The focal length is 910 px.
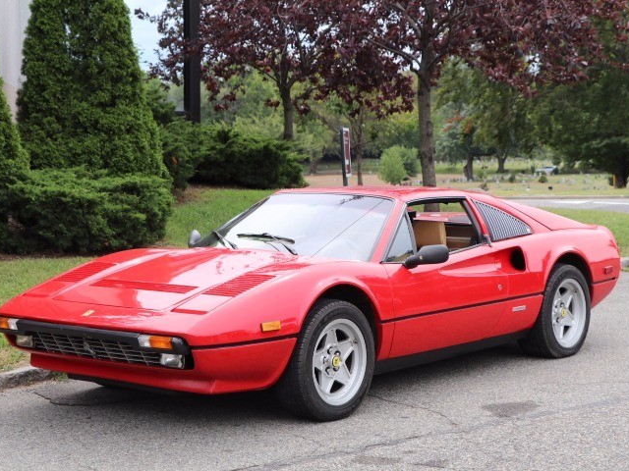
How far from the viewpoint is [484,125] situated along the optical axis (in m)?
33.2

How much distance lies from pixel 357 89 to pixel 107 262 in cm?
1184

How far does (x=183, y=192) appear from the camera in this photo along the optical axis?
16.4 m

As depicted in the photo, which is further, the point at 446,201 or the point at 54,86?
the point at 54,86

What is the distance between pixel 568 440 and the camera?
15.7ft

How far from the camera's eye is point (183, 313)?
466 centimetres

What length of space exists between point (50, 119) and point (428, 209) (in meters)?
5.22

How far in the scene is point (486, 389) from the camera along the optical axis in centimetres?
600

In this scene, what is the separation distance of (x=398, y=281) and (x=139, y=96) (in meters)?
8.00

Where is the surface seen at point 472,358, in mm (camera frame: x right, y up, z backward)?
(1216, -951, -7005)

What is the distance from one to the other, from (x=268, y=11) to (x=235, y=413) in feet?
32.5

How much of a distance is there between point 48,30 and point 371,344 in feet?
27.9

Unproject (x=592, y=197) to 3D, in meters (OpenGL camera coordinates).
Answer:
(10.00, 1.36, -32.79)

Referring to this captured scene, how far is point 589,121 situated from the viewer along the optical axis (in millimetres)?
35486

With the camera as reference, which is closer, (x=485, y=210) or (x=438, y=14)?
(x=485, y=210)

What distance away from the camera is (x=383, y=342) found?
17.8 ft

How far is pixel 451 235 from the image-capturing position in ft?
22.3

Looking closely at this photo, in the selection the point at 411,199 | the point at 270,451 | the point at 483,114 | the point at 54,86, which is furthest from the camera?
the point at 483,114

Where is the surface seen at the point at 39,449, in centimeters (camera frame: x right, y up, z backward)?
(-141, -110, -464)

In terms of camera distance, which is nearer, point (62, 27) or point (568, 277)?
point (568, 277)

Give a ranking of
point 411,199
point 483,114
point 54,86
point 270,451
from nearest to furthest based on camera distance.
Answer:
point 270,451
point 411,199
point 54,86
point 483,114

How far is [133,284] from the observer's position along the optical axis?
17.0ft

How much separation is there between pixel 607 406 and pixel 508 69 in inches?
407
